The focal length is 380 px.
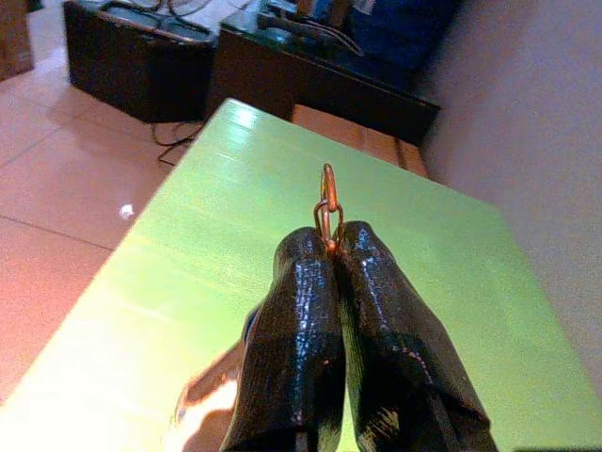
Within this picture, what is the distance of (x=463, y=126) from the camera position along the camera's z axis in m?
0.801

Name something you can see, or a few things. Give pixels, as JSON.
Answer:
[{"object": "brass key ring", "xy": [325, 203]}]

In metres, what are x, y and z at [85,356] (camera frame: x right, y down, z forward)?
(-0.129, 0.081, 0.230)

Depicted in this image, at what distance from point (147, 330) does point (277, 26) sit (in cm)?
84.3

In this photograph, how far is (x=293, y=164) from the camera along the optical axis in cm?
48.4

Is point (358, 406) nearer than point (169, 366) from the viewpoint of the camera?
Yes

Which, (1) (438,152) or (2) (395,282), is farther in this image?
(1) (438,152)

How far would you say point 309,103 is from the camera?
90.6 cm

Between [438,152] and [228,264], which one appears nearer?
[228,264]

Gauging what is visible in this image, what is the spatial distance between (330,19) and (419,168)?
1.823 ft

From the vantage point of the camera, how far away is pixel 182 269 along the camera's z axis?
30.1 cm

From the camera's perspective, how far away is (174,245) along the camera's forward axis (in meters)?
0.316

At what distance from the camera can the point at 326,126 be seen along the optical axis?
858 millimetres

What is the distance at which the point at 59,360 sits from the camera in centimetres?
22.3

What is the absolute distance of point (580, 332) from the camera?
0.417 metres

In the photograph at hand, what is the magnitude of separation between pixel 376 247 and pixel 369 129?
0.873 meters

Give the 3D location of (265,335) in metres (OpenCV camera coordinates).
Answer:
(-0.006, 0.019, 0.062)

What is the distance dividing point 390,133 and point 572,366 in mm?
649
